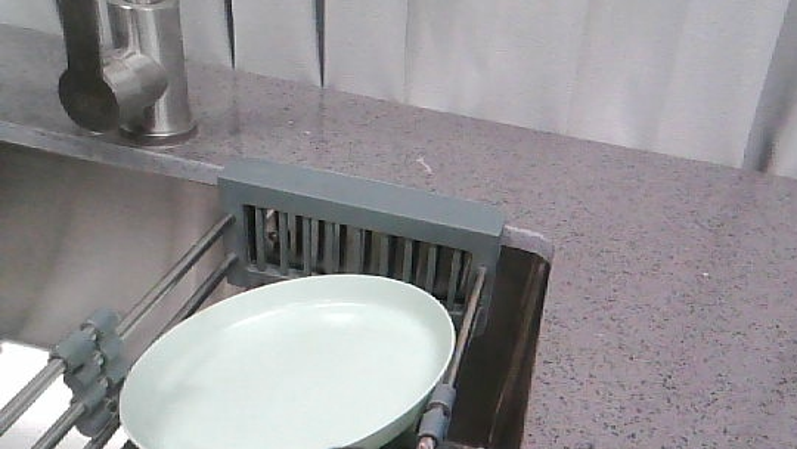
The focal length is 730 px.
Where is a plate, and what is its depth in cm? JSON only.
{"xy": [292, 371], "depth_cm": 43.1}
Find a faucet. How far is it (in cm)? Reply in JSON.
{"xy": [129, 87], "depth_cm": 46.5}
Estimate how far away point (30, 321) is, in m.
0.555
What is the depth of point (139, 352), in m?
0.421
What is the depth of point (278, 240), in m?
0.507
